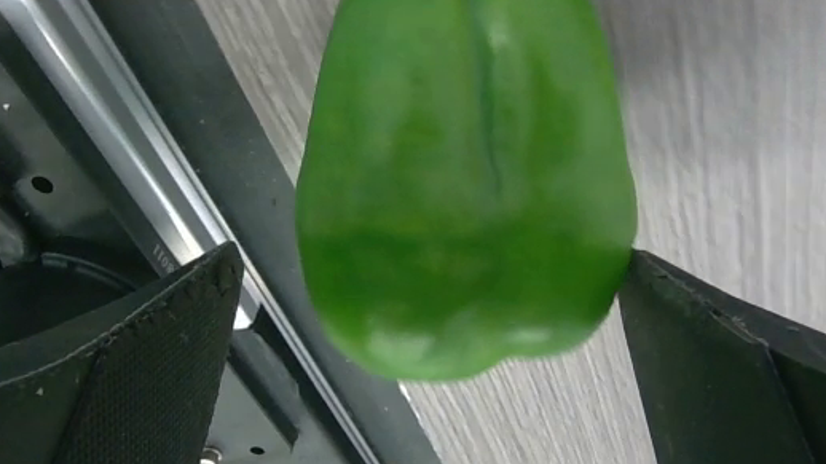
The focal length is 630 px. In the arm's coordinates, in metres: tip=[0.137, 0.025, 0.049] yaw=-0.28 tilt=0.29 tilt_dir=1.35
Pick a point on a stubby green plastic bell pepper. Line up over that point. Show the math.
Stubby green plastic bell pepper: pixel (468, 198)
Spot straight below the gripper: (435, 263)
Offset right in the picture ≈ 0.007 m
Offset up in the picture ≈ 0.027 m
Picture right, in the arm's axes = (cos(yaw), sin(yaw)) = (cos(-0.28), sin(-0.28)) = (0.961, -0.276)
Picture up, in the arm's axes = (-sin(yaw), cos(yaw)) = (0.276, 0.961)
Move = offset right * picture right + offset up * picture up = 0.007 * (0.961, -0.276) + 0.027 * (0.276, 0.961) = (0.014, 0.024) m
Goal = tip + move = (0.137, 0.025) + (0.014, 0.024) = (0.151, 0.049) m
Distance to move = sqrt(0.014^2 + 0.024^2) = 0.028 m
Already lined up (within 0.02 m)? 0.028 >= 0.02, so no
